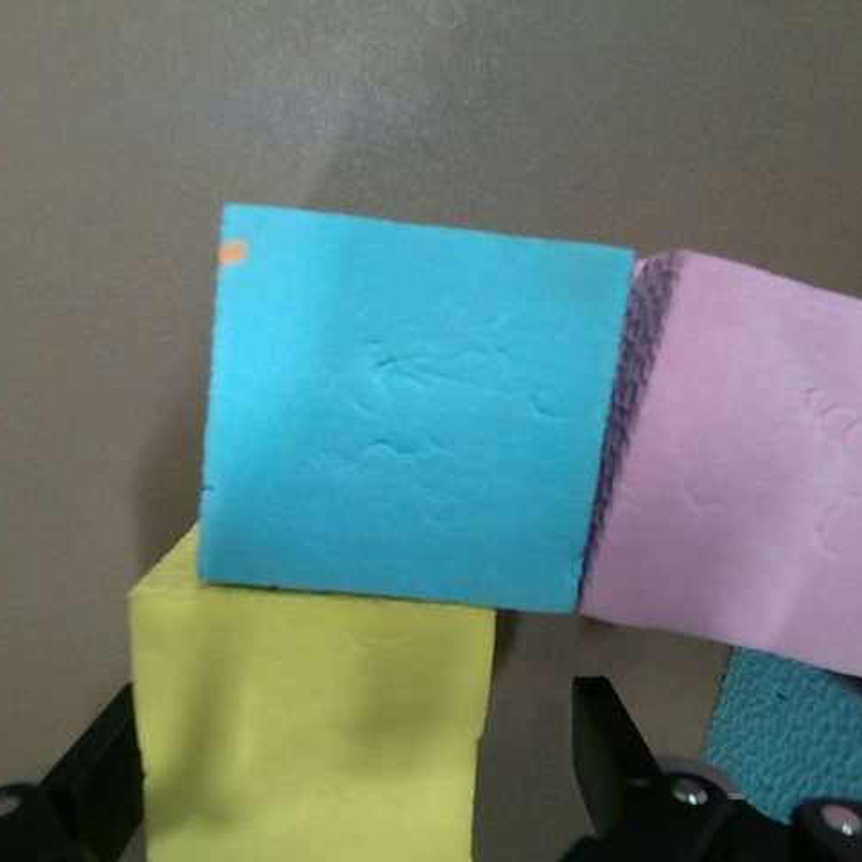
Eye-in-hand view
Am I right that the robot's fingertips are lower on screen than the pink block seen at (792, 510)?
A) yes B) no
A
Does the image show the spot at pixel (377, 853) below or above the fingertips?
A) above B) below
B
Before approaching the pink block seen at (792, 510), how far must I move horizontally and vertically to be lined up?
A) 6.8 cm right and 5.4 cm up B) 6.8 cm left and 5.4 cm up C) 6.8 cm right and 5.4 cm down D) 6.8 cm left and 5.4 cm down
A
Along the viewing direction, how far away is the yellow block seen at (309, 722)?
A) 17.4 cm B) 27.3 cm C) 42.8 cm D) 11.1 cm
D
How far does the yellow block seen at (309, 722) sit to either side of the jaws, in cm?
0.7 cm left
